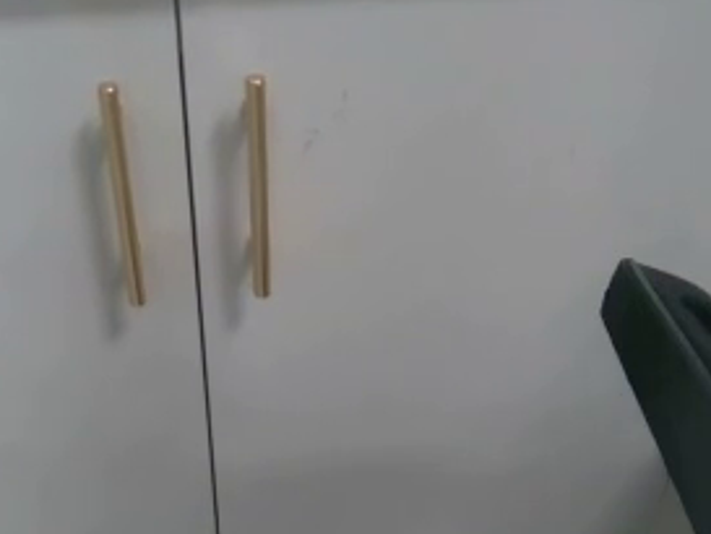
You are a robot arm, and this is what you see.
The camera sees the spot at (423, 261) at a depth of 576 millimetres.
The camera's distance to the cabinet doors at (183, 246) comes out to 526 millimetres.
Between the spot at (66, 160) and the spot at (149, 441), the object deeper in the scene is the spot at (149, 441).
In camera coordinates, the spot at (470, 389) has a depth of 657 millimetres.
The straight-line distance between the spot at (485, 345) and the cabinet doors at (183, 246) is 237 millimetres.
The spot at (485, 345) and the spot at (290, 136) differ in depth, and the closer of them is the spot at (290, 136).
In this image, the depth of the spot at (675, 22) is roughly 522 millimetres.
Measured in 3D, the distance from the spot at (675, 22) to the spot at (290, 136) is 226 millimetres.
